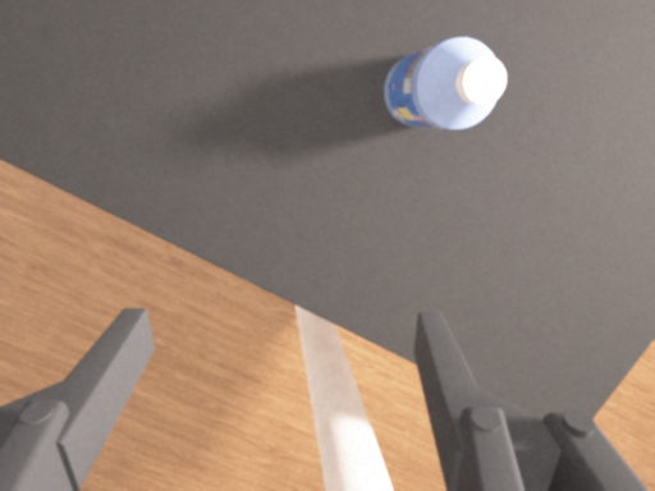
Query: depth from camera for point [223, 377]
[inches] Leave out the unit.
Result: 56.6
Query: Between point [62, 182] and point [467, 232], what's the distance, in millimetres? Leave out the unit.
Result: 404
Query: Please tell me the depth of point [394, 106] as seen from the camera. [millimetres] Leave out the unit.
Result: 428
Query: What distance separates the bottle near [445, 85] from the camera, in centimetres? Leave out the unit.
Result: 33.5
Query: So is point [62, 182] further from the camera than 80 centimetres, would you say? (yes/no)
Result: no
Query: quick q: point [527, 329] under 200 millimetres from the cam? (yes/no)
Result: no
